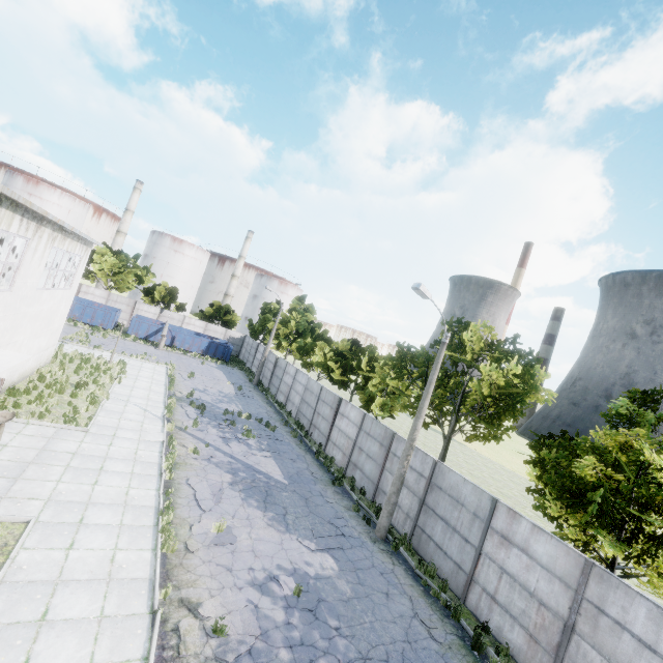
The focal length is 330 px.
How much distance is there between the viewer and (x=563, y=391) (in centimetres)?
7962

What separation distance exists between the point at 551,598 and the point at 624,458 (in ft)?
15.7

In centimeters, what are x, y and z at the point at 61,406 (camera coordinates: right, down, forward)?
(-1271, 354, 1561)

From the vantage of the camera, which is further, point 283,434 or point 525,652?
point 283,434

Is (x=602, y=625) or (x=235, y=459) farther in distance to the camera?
(x=235, y=459)

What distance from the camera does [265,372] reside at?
36.7 metres

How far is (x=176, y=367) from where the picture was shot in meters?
31.1

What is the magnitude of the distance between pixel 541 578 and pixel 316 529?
7.36 m

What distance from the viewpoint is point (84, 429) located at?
14062 mm

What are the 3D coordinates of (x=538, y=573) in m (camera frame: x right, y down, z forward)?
(6.12, 7.16, 9.81)

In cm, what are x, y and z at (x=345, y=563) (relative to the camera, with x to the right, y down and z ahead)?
(48, 796, 1140)

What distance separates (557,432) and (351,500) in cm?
7568

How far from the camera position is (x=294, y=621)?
846cm

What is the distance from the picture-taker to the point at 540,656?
9188 millimetres

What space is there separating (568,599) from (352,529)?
7281 mm

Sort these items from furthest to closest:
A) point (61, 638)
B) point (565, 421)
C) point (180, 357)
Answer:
point (565, 421), point (180, 357), point (61, 638)

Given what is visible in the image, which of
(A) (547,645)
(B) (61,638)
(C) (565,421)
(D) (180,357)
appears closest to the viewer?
(B) (61,638)

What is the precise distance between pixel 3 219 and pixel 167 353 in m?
27.3

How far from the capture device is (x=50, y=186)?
6116 cm

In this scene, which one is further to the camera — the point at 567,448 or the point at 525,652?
the point at 567,448

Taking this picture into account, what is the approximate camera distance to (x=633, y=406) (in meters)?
10.6

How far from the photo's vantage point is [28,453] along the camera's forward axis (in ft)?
37.5

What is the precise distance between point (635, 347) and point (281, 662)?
9137 centimetres
